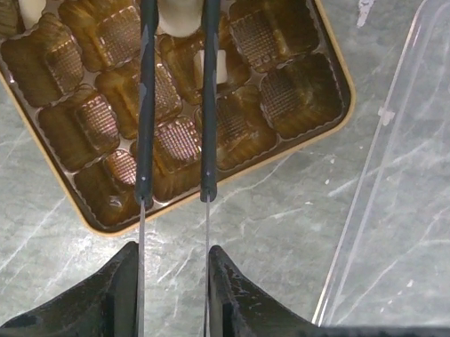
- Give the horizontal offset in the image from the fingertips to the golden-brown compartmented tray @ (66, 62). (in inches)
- 3.2 inches to the left
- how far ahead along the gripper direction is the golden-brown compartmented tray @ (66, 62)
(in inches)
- Roughly 6.4 inches
